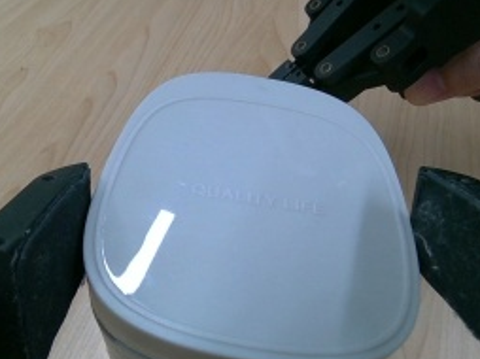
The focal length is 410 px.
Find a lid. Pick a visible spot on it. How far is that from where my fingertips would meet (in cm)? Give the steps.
Where the fingertips would meet: pixel (246, 190), depth: about 11.2 cm
Lid: pixel (252, 265), depth: about 8.1 cm
Forward = object depth - fingertip depth = 8.1 - 11.2 = -3.1 cm
Right of the fingertips: about -0.1 cm
Down from the fingertips: about 1.4 cm
Straight-line distance = sqrt(forward^2 + right^2 + down^2) = sqrt((-3.1)^2 + (-0.1)^2 + 1.4^2) = 3.4 cm
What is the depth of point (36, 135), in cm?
26.0
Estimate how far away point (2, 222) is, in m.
0.074
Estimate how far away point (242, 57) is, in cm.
32.7
